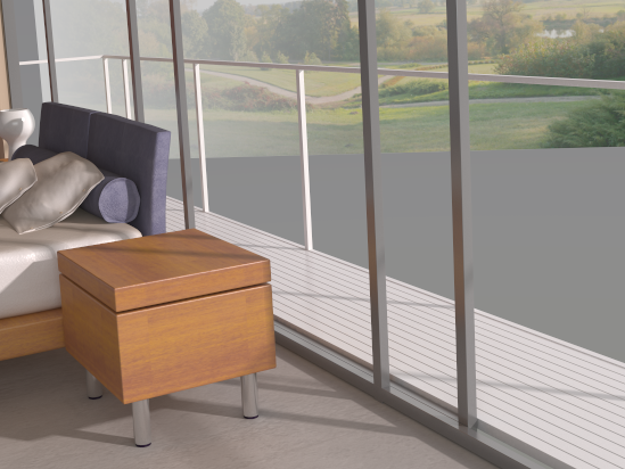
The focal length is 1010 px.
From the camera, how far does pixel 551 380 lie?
142 inches

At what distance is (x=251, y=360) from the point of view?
3.47 m

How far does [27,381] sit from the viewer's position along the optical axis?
3974 millimetres

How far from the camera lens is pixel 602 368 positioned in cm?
370

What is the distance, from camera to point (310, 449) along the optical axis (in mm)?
3312

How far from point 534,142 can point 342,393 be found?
2078 cm

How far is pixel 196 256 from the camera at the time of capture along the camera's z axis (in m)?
3.51

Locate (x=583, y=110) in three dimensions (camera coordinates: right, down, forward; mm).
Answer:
(6142, -2827, 23402)

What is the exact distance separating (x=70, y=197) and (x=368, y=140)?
1.38 m

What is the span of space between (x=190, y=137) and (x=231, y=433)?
21.9m

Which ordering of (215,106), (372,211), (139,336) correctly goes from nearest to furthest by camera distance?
1. (139,336)
2. (372,211)
3. (215,106)

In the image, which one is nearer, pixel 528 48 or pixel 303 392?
pixel 303 392

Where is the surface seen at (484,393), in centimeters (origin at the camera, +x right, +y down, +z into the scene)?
(58, 53, 352)

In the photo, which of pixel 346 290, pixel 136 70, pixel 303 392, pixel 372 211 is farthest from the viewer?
pixel 136 70

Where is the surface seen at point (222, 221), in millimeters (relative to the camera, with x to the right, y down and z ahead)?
(-569, -83, 6361)

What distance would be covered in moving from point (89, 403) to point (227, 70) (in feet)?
69.6

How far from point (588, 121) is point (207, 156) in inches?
355

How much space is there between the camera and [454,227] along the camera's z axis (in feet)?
10.4

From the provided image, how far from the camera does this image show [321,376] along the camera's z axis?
3.93 metres

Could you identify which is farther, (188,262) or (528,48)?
(528,48)

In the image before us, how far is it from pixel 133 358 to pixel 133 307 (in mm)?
165

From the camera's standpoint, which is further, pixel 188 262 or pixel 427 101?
pixel 427 101

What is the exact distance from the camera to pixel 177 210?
6788 mm
